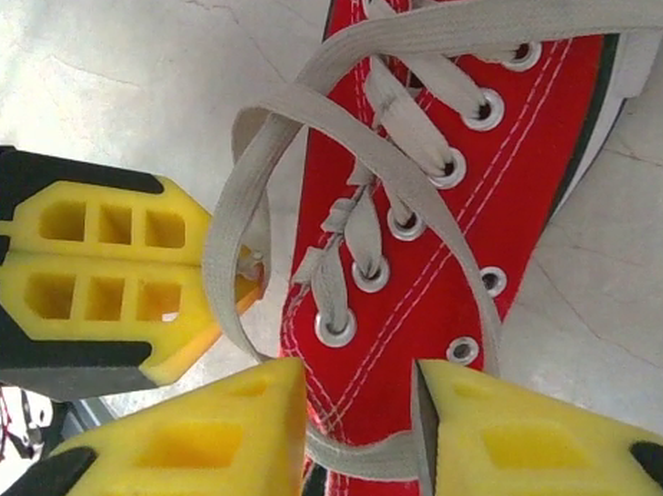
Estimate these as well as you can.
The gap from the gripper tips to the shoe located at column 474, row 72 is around 74 millimeters.
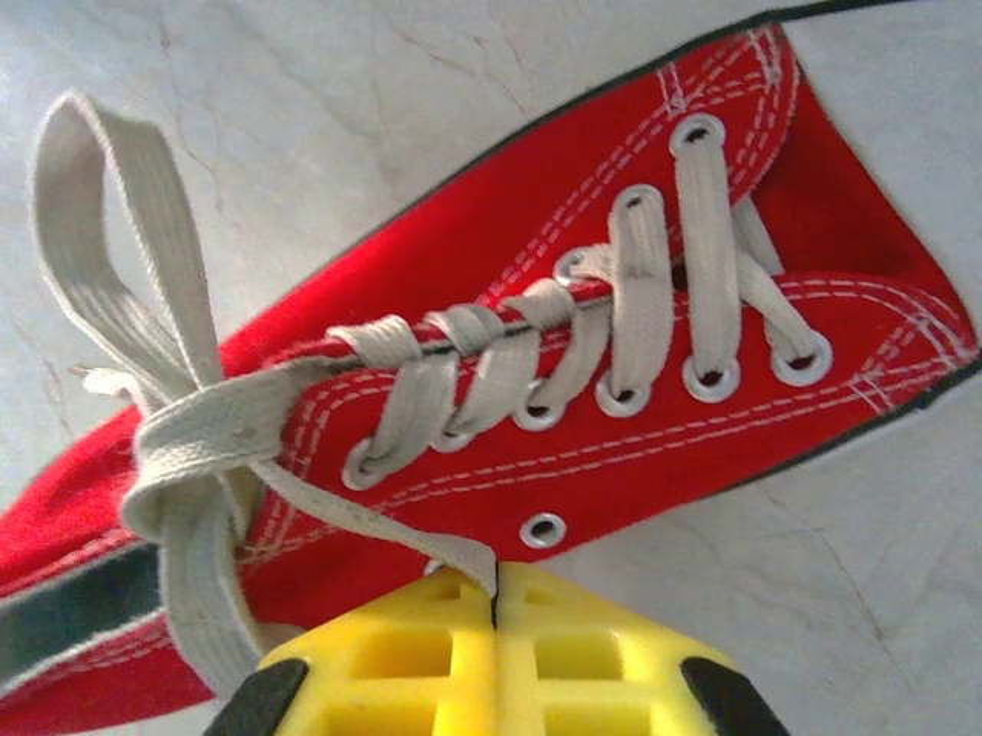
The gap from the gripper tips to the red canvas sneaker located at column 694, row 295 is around 59 millimeters.
